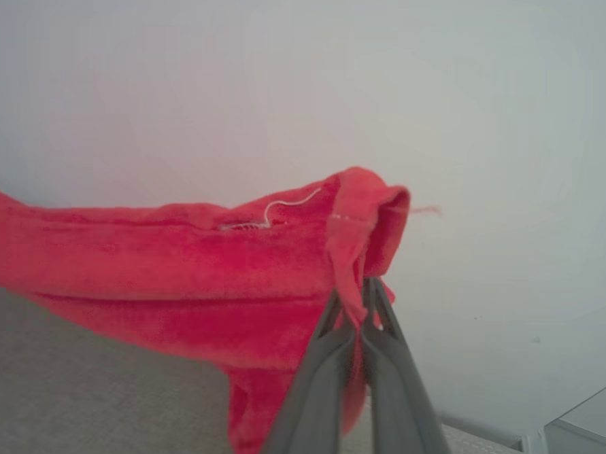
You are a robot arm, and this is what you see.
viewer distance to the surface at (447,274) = 12.4 inches
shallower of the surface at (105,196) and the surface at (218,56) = The surface at (218,56)
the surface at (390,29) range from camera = 8.5 inches
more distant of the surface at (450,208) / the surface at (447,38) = The surface at (450,208)
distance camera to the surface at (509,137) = 8.9 inches
